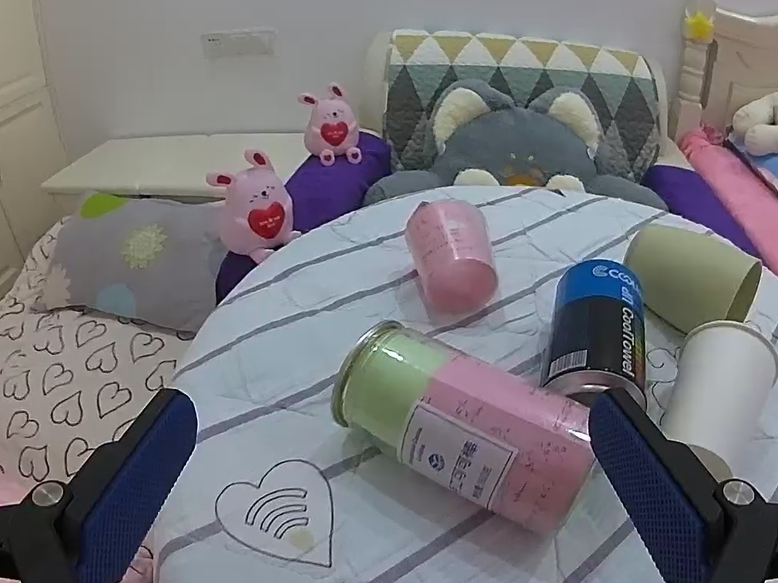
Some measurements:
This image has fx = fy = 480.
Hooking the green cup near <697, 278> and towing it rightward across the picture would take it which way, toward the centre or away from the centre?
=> away from the centre
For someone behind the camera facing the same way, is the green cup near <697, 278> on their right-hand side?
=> yes
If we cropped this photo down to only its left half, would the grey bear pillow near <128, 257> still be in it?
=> yes
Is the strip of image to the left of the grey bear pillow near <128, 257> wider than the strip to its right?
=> no
